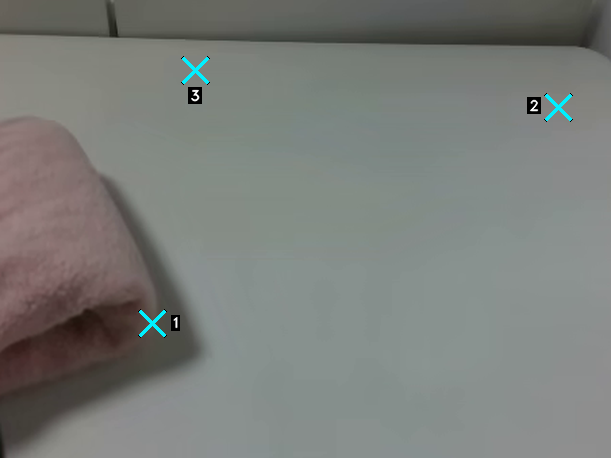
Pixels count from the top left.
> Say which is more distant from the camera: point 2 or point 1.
point 2
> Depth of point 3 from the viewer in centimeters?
63.4 centimeters
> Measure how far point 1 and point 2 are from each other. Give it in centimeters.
36.6 centimeters
